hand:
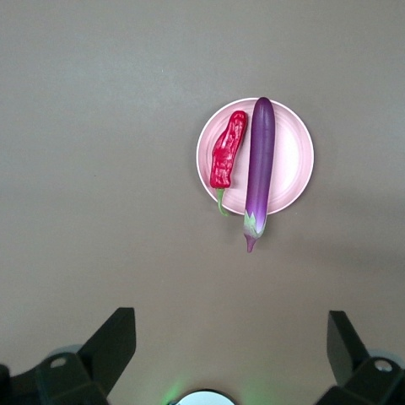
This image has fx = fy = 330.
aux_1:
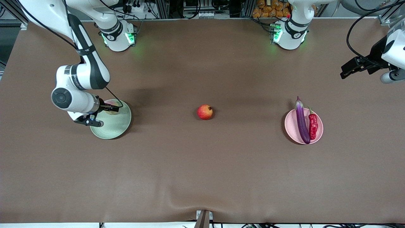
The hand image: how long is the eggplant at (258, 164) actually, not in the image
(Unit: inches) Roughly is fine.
about 9 inches
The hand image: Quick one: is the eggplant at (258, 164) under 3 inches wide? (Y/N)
Y
